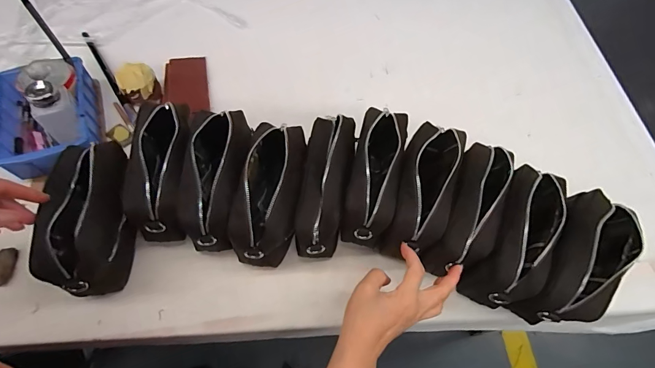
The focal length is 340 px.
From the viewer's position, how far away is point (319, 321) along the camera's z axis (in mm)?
473

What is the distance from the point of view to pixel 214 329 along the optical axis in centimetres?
45.7

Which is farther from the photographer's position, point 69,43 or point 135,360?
point 135,360

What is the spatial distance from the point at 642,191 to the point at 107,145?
83.6 centimetres

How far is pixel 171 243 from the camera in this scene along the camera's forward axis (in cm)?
50.8

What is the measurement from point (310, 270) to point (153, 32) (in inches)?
23.84

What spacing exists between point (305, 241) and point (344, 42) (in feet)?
1.591

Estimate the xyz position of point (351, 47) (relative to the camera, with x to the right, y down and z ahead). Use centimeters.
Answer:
(5.2, -29.2, 73.5)

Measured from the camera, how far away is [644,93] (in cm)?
200.9

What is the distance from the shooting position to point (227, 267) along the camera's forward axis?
498mm

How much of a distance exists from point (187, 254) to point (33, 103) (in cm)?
31.4

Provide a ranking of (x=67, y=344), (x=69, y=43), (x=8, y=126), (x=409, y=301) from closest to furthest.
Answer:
1. (x=409, y=301)
2. (x=67, y=344)
3. (x=8, y=126)
4. (x=69, y=43)

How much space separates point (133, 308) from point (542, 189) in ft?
1.984

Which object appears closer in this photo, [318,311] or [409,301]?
[409,301]

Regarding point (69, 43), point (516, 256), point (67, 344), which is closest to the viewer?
point (516, 256)

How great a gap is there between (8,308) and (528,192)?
699mm

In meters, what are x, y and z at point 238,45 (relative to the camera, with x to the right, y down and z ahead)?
(-0.188, -0.294, 0.731)

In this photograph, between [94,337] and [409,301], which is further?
[94,337]

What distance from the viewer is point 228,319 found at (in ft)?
1.513

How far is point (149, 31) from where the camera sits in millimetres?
724

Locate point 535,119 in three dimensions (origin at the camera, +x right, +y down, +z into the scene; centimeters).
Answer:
(39.7, -12.4, 65.7)

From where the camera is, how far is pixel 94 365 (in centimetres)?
102.9

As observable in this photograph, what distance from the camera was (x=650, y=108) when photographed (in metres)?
1.920
